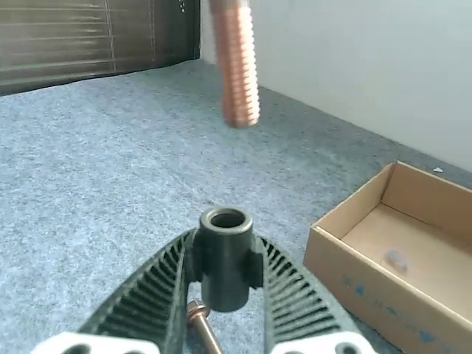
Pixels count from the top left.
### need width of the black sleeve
2.3 cm

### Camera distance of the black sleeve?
10.7 cm

